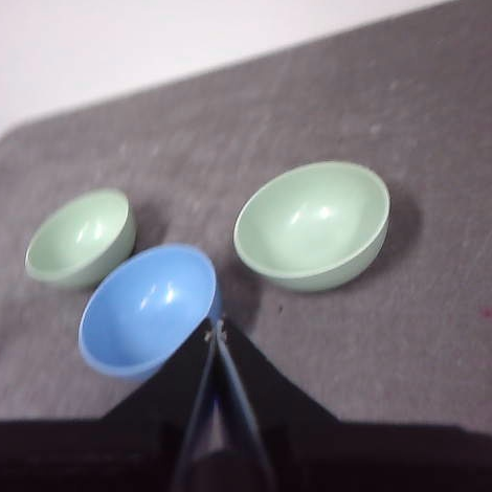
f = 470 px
> How big is the gap between the gripper tips and the green bowl at 309,230, in centimeters? Reply in plain English.
About 34.6 centimeters.
> Which side would I find the blue bowl at 151,303 on relative to my fingers, left or right? Reply in plain English.
It's left for the blue bowl at 151,303.
> Along the gripper's pointing direction, would the blue bowl at 151,303 lie beyond a 70 centimeters advance?
No.
